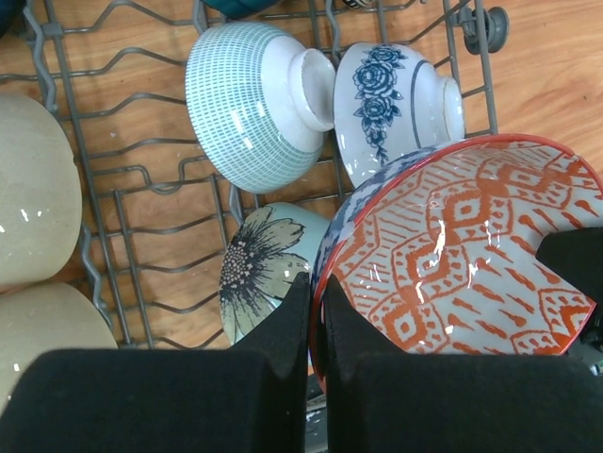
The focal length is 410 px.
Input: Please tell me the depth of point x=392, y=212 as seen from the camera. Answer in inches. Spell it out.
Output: six inches
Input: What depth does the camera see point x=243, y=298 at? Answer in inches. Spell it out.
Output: nine inches
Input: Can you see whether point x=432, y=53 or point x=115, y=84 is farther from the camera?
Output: point x=432, y=53
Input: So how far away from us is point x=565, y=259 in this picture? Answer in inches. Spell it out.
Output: six inches
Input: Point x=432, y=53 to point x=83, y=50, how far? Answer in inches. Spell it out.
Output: eleven inches
